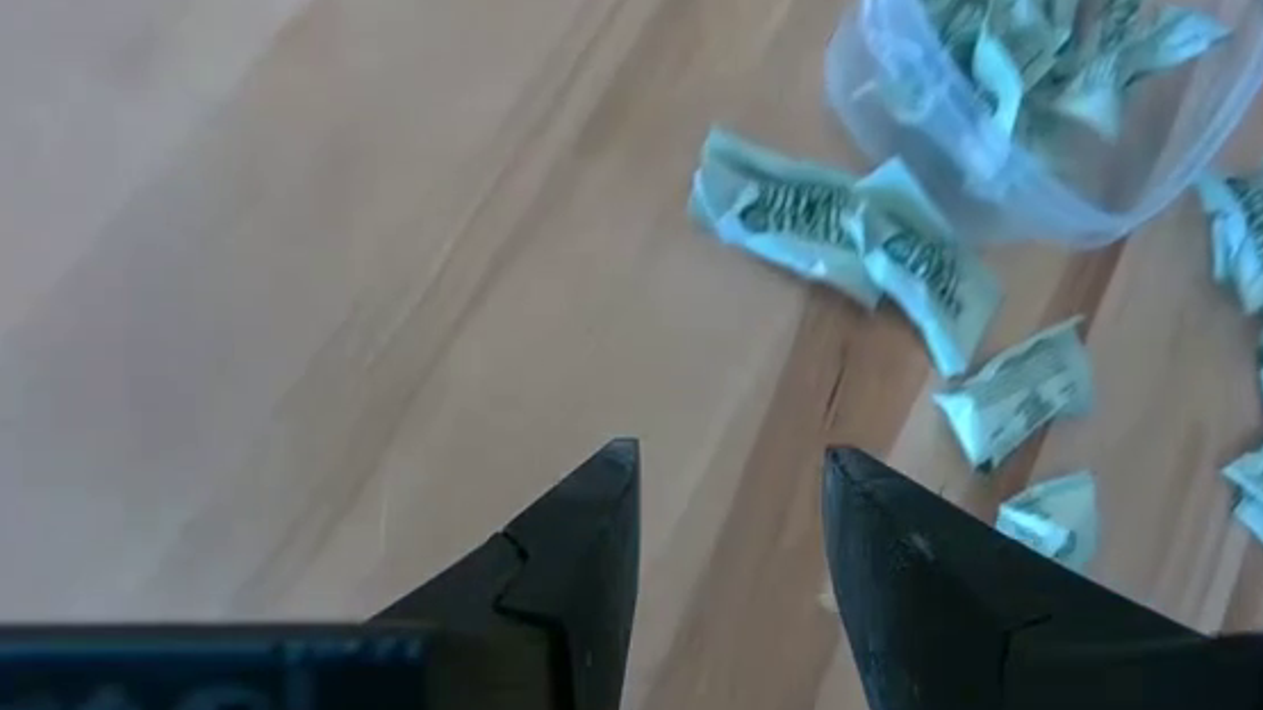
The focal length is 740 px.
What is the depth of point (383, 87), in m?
0.16
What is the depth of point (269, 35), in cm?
15.8
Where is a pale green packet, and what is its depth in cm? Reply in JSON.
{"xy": [772, 201], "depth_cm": 18.7}
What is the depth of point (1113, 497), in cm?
22.1
